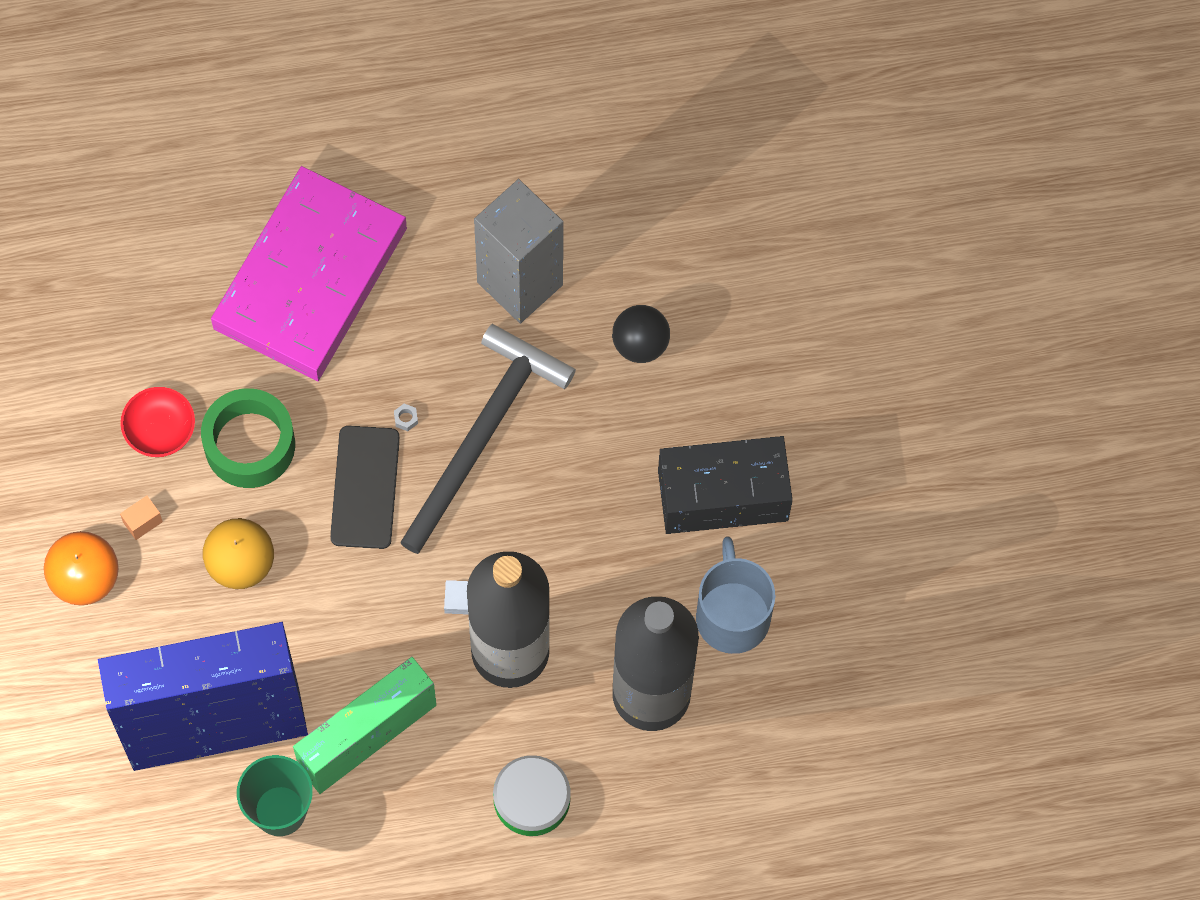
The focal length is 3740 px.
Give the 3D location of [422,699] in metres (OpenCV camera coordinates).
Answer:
(-0.195, 0.274, 4.097)

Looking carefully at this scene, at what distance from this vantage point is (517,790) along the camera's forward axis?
4.10 metres

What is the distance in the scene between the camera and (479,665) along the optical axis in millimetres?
4142

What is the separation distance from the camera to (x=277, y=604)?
4.20 m

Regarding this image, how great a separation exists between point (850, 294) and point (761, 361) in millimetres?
133

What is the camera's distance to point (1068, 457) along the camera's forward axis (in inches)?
168.03

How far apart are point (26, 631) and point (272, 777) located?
334 millimetres

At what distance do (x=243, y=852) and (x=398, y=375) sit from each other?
0.58 metres

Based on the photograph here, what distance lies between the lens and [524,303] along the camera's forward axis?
426.2cm

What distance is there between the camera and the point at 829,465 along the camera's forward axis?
426.1 cm

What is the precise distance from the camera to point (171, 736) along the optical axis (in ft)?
13.23

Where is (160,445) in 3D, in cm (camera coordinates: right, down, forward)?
(-50.0, -0.5, 425.4)

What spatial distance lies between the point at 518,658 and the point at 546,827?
19.1 cm

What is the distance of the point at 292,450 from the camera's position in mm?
4238
